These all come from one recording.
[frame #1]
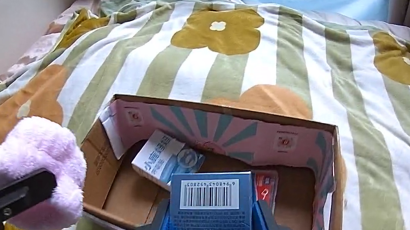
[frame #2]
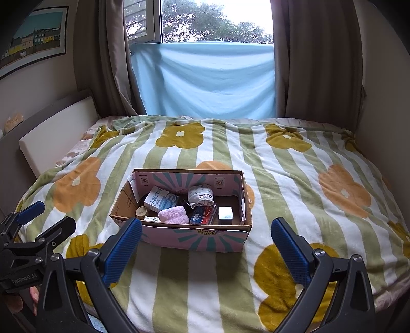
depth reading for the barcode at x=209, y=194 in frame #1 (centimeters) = 10.5
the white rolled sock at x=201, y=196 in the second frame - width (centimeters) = 6.9
